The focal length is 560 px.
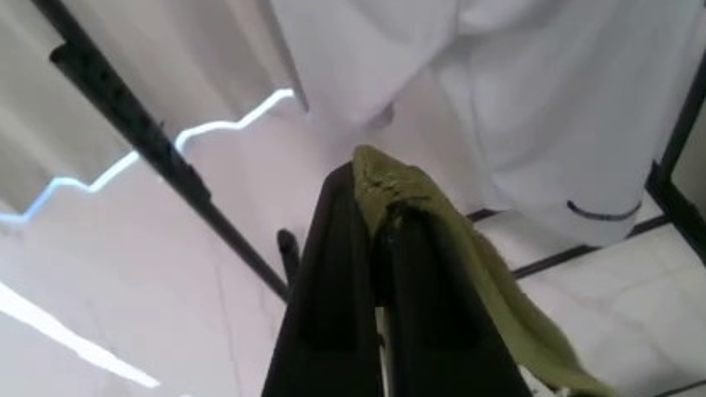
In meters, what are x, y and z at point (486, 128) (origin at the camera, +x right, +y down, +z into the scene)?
(0.168, -0.089, 0.711)

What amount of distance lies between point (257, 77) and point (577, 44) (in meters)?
0.96

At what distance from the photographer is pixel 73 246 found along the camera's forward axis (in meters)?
1.31

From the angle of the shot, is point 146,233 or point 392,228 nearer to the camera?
point 392,228

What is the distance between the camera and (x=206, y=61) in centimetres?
126.9

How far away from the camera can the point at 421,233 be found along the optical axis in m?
0.09

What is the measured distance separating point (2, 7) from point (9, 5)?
16 millimetres

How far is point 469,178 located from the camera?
117.7 centimetres

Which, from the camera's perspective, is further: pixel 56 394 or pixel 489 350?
pixel 56 394

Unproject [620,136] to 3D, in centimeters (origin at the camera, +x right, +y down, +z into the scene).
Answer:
(28.6, -6.6, 60.8)

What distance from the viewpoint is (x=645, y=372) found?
93.1 cm

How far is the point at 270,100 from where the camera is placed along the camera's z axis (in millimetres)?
1420

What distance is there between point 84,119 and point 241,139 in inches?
14.89

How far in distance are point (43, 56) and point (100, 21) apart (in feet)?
0.47

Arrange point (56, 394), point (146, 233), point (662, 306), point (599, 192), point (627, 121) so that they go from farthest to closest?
point (146, 233)
point (56, 394)
point (662, 306)
point (599, 192)
point (627, 121)

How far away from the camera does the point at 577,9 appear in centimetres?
48.8

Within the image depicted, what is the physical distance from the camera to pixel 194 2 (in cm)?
114.7

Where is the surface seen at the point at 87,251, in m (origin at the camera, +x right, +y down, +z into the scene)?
(-0.639, 0.129, 1.290)

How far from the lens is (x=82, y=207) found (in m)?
1.36

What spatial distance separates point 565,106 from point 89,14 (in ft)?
3.14

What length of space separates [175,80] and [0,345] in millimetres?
728

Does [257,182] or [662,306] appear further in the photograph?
[257,182]

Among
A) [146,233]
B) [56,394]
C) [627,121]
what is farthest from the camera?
[146,233]
